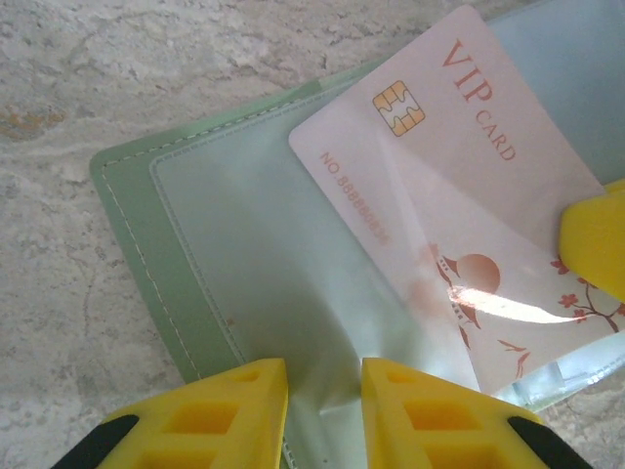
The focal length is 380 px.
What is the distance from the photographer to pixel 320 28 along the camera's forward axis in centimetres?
10.0

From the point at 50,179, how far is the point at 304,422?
84 mm

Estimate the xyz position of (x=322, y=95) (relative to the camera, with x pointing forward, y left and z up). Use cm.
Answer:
(9.9, -0.1, 3.6)

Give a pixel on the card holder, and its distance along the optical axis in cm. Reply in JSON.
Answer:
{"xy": [126, 243], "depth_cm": 9.2}

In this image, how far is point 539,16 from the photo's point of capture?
10.5 cm

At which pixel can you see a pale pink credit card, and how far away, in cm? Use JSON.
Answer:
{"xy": [459, 165], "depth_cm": 9.4}

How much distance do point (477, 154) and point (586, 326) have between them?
51 millimetres

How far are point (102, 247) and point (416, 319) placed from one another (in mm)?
78

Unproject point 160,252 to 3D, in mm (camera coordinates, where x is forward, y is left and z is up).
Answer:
(93, 38, -4)

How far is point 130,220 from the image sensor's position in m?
0.09

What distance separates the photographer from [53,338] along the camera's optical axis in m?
0.09

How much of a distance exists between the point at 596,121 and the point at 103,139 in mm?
128

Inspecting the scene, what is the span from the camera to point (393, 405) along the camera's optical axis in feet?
0.22

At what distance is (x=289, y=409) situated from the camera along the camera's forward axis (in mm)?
92

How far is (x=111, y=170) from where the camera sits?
9.2 cm

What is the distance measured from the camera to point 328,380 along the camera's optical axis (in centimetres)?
9.4
